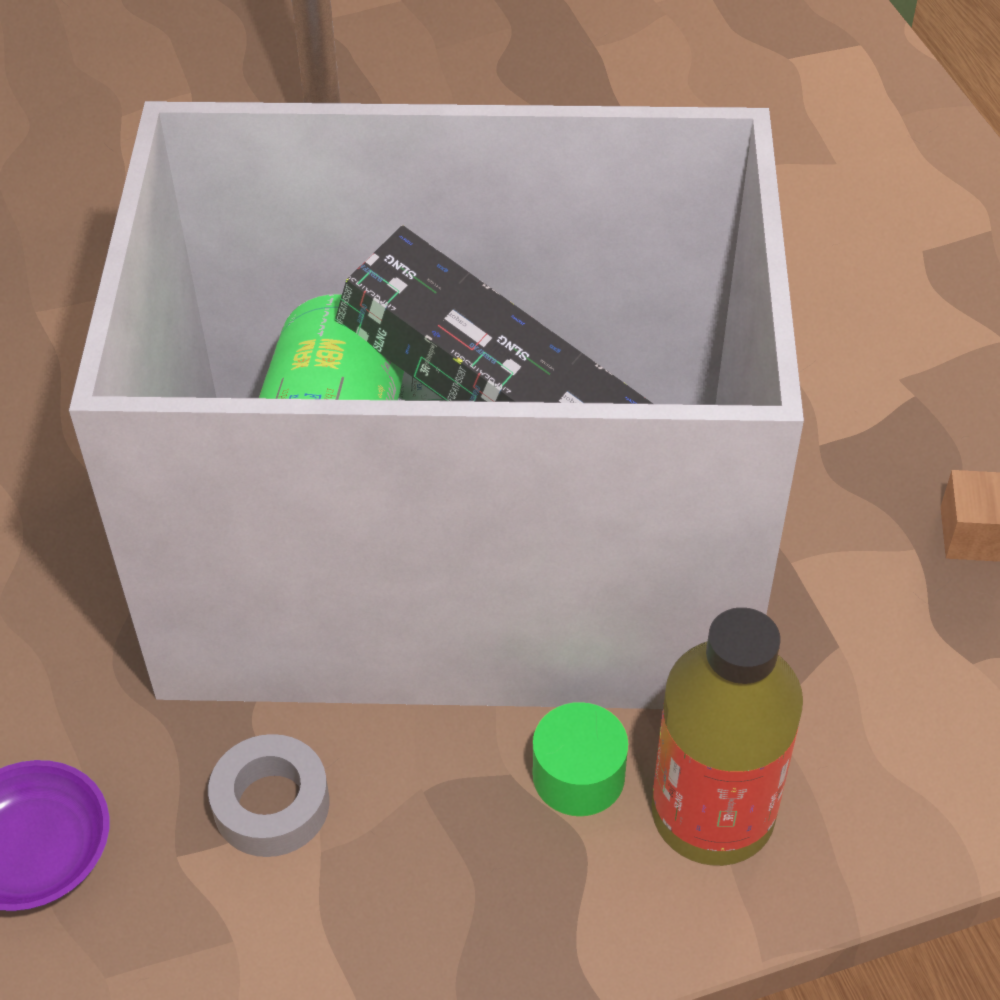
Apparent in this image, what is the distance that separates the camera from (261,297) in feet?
3.036

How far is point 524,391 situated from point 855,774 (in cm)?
25.0

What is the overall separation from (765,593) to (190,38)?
0.664m

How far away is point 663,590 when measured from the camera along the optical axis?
2.613 ft

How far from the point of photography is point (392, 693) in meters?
0.871

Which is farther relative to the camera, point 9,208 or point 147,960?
point 9,208

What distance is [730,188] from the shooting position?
858mm

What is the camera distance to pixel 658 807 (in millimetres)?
818

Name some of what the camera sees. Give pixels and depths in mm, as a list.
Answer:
- bottle (726,741): 739 mm

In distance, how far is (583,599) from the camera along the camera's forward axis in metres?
0.804

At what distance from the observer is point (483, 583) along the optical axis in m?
0.796

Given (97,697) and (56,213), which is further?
(56,213)

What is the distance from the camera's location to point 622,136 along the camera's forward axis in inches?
32.85

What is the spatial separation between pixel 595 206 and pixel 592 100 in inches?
13.23

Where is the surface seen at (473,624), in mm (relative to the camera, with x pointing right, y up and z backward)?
(-13, -59, -822)

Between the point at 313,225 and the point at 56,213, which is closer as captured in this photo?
the point at 313,225

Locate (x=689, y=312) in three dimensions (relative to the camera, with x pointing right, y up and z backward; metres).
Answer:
(0.101, 0.100, -0.925)

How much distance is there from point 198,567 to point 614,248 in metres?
0.272
